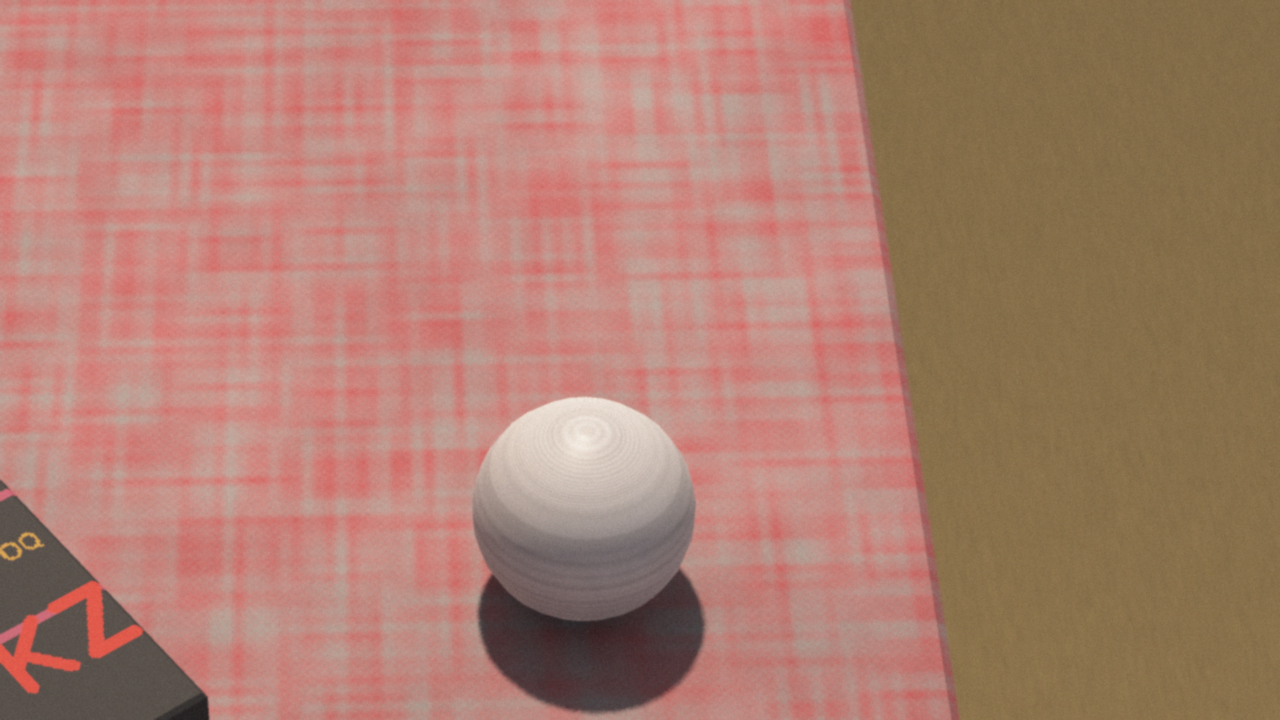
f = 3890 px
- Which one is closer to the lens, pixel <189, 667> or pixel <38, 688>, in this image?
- Pixel <38, 688>.
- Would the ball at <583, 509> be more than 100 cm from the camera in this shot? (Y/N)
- N.
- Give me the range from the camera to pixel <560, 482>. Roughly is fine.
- 72 cm.
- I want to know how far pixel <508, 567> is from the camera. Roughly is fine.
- 73 cm.
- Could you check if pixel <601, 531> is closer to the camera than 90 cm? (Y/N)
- Y.
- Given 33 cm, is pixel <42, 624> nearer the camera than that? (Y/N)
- N.
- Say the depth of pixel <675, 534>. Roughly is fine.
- 73 cm.
